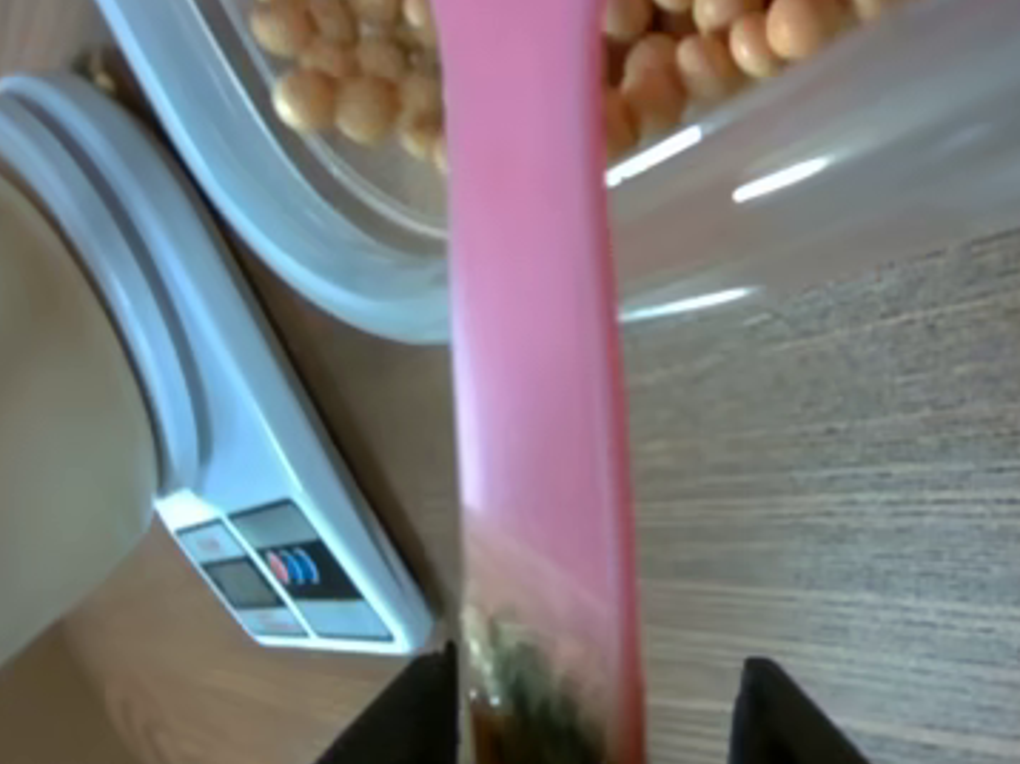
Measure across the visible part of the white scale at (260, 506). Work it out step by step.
Actual size ~ 20.8 cm
Edges: (20, 78), (345, 647)
Size in pixels = sqrt((345 - 20)**2 + (647 - 78)**2) = 655 px
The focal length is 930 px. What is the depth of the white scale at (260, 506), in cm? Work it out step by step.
Depth = focal length * actual size / size in pixels = 930 * 20.8 / 655 = 29.5 cm
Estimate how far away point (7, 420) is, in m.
0.229
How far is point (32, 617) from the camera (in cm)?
25.1
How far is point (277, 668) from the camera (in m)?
0.444
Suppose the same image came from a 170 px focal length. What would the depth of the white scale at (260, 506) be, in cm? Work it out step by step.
Depth = focal length * actual size / size in pixels = 170 * 20.8 / 655 = 5.4 cm
